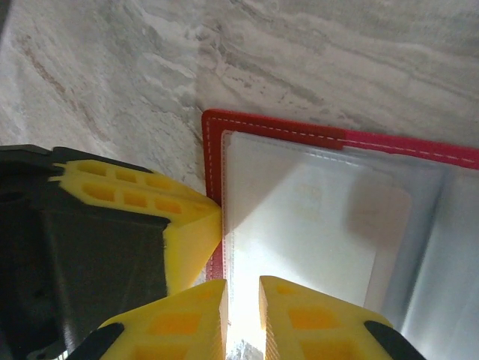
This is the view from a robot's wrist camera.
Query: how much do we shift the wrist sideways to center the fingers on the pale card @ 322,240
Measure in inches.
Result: 1 in to the right, approximately.
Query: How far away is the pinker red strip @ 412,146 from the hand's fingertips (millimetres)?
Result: I'd put it at 65 mm.
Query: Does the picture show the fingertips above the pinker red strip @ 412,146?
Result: No.
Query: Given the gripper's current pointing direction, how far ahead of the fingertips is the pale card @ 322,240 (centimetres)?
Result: The pale card @ 322,240: 1 cm.
